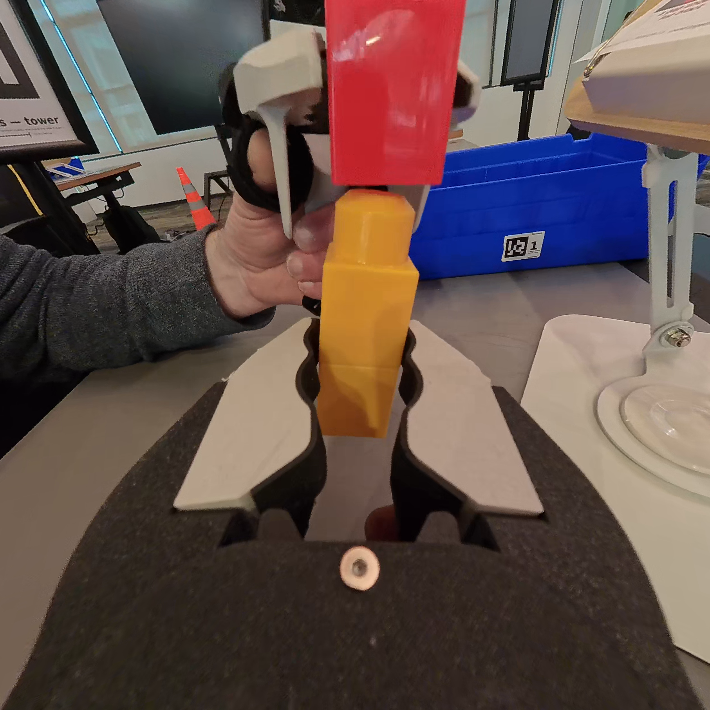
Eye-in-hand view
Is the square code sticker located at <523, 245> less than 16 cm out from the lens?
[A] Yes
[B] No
[B]
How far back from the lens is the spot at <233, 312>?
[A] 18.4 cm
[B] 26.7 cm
[B]
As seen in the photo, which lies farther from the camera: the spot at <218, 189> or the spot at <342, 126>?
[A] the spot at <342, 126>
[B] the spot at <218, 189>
[B]
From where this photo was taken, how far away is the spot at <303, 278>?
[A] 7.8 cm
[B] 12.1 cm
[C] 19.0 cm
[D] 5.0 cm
[C]
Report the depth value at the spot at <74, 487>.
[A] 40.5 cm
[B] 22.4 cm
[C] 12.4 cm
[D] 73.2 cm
[B]
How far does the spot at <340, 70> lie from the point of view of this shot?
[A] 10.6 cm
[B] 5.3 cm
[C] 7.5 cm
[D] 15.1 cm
[C]
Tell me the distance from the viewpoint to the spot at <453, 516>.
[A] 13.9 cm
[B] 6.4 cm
[B]
